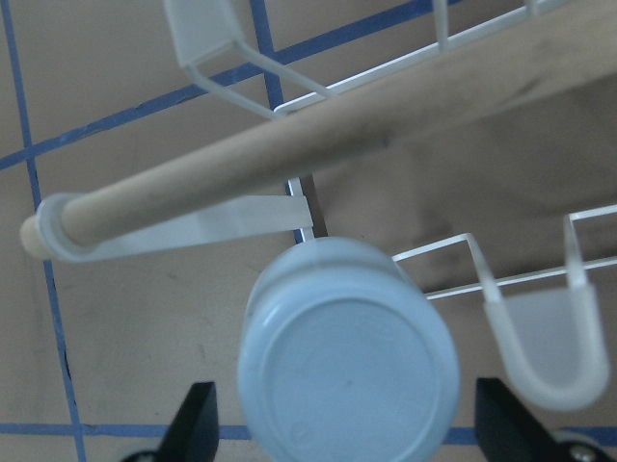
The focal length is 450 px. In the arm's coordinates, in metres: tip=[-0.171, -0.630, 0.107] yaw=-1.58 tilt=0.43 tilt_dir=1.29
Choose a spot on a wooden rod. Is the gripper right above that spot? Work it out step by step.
Wooden rod: at (562, 50)
Where the gripper would land: (344, 395)
Offset right in the picture ≈ 0.064 m
Offset up in the picture ≈ 0.087 m
Picture right, in the arm's axes = (cos(yaw), sin(yaw)) = (cos(-1.58), sin(-1.58)) = (-0.009, -1.000)
Picture up, in the arm's axes = (-sin(yaw), cos(yaw)) = (1.000, -0.009)
Move = offset right × picture right + offset up × picture up = 0.064 × (-0.009, -1.000) + 0.087 × (1.000, -0.009) = (0.086, -0.065) m
Target = tip + move = (-0.171, -0.630) + (0.086, -0.065) = (-0.085, -0.695) m
Distance to move = √(0.086² + (-0.065)²) = 0.108 m
Lined up (within 0.02 m)? 0.108 ≥ 0.02, so no
